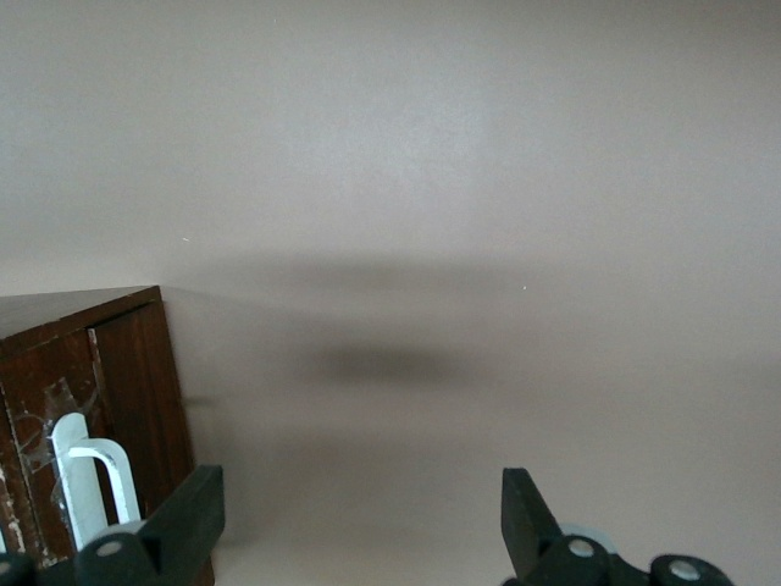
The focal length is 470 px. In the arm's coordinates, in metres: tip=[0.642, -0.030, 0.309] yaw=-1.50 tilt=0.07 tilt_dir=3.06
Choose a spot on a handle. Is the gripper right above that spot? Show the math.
Handle: pixel (92, 490)
Spot straight below the gripper: (383, 279)
Error right in the picture ≈ -0.205 m
Error up in the picture ≈ -0.118 m
Picture right, in the arm's axes = (cos(yaw), sin(yaw)) = (cos(-1.50), sin(-1.50)) = (0.071, -0.997)
Picture up, in the arm's axes = (-sin(yaw), cos(yaw)) = (0.997, 0.071)
Move = error right × picture right + error up × picture up = -0.205 × (0.071, -0.997) + (-0.118) × (0.997, 0.071) = (-0.132, 0.196) m
Target = tip + move = (0.642, -0.030) + (-0.132, 0.196) = (0.510, 0.166) m
Length of the move = √((-0.132)² + 0.196²) = 0.236 m
Lined up (within 0.02 m)? 0.236 ≥ 0.02, so no
